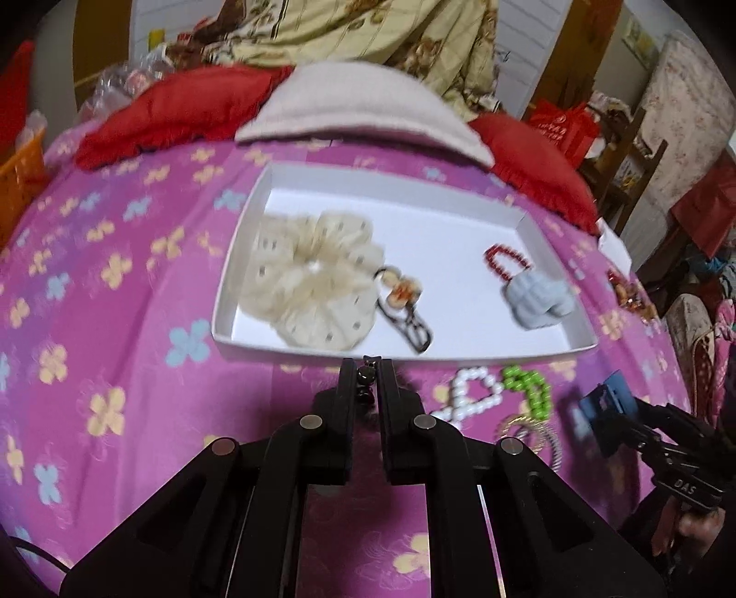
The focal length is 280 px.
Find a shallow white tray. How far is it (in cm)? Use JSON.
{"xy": [528, 221], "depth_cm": 32.5}
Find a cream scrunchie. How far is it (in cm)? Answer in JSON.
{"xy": [318, 280], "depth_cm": 18.9}
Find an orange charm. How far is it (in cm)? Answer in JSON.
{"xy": [402, 292], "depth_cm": 22.7}
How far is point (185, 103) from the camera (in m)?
0.302
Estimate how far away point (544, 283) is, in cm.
22.9
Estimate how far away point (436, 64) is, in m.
0.707
